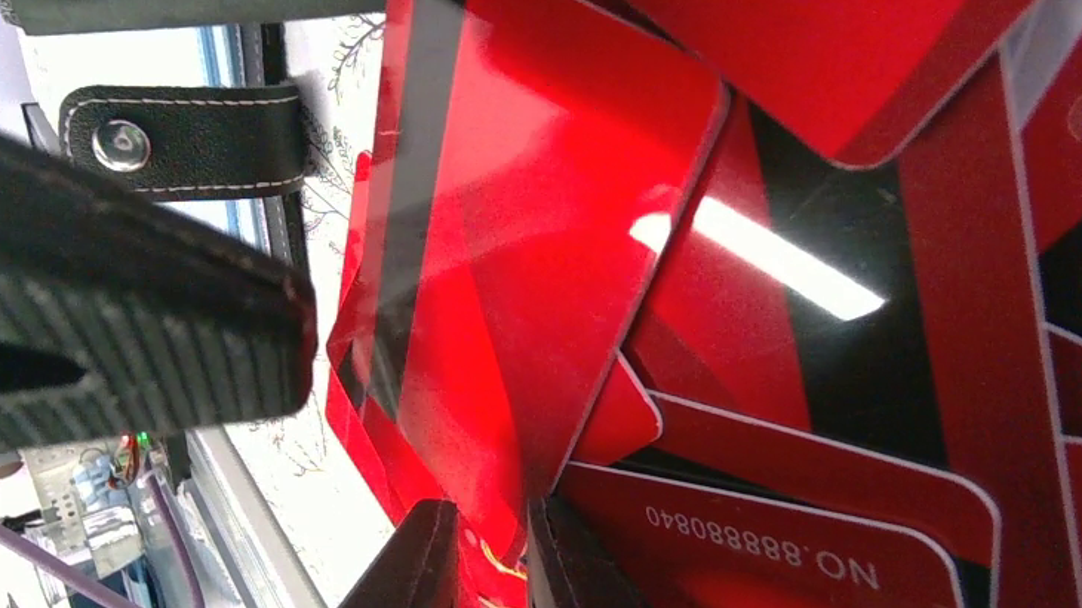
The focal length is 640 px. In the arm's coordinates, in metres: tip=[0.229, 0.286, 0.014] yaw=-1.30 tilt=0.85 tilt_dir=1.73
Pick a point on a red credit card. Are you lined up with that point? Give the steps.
Red credit card: pixel (764, 574)
Where the gripper would land if it went straight down: (528, 517)
Error right in the picture ~ 0.036 m
Error up in the picture ~ 0.014 m (measured in the arm's xy plane; from this camera angle, the point appears below the landing spot)
Picture right, in the arm's axes = (cos(yaw), sin(yaw)) = (cos(-1.30), sin(-1.30)) = (0.267, -0.964)
Picture up, in the arm's axes = (-sin(yaw), cos(yaw)) = (0.964, 0.267)
Move = error right * picture right + error up * picture up = 0.036 * (0.267, -0.964) + 0.014 * (0.964, 0.267) = (0.023, -0.031) m
New position = tip + move = (0.229, 0.286) + (0.023, -0.031) = (0.252, 0.255) m
Distance to move = sqrt(0.023**2 + (-0.031)**2) = 0.039 m
Lined up (within 0.02 m)? 0.039 >= 0.02, so no
